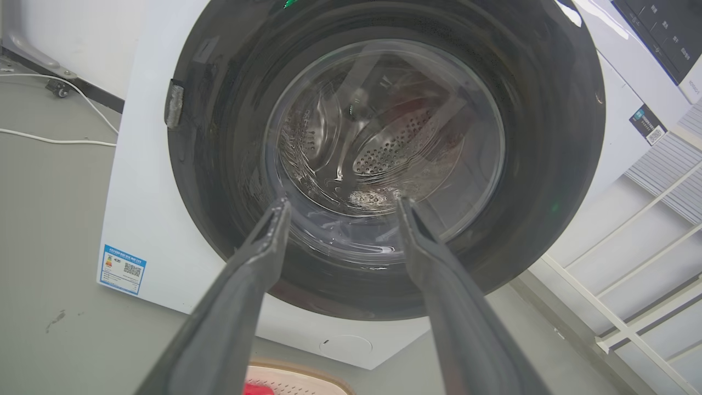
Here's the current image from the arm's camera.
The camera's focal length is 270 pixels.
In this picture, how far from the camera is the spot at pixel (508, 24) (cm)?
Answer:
24.6 cm
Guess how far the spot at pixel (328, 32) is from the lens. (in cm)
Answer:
26.8 cm
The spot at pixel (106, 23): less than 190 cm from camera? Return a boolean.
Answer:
true
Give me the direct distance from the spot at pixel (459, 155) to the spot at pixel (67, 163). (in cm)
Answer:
97.9 cm
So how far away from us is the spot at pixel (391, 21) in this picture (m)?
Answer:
0.259 m
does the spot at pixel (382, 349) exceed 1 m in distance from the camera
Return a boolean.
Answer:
false
